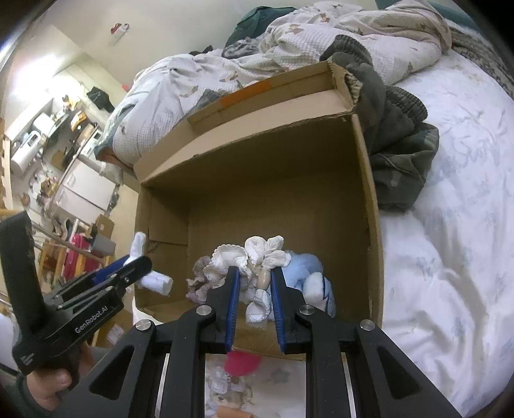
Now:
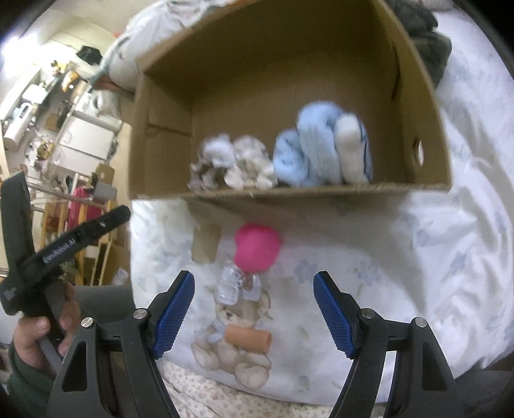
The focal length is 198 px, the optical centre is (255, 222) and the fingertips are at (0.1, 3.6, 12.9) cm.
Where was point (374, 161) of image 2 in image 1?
[339, 300]
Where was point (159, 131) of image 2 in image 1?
[159, 244]
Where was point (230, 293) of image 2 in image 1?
[221, 385]
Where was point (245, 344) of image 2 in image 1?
out of view
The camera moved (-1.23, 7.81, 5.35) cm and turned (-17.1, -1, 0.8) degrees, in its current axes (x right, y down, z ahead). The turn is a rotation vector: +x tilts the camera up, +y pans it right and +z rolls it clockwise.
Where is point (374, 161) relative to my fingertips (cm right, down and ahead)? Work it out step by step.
Match in image 1: (339, 300)
Lens distortion: too large to triangulate
Depth ~ 15.5 cm
Right of the camera ~ 11.2 cm
Down from the camera ~ -5.8 cm
Offset = (right, down, depth) - fingertips = (11.2, -5.8, 15.5) - (0.1, 3.6, 12.9) = (11.1, -9.4, 2.6) cm
Would the fingertips close on that exact spot? no
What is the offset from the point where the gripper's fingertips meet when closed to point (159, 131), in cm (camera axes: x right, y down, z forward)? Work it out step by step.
Match in image 1: (159, 244)
Lens distortion: too large to triangulate
Depth ~ 22.5 cm
Right of the camera ~ -13.0 cm
Down from the camera ~ -12.5 cm
Offset = (right, down, depth) - fingertips = (-13.0, -12.5, 22.5) - (0.1, 3.6, 12.9) = (-13.1, -16.1, 9.6) cm
Would the fingertips close on that exact spot? no
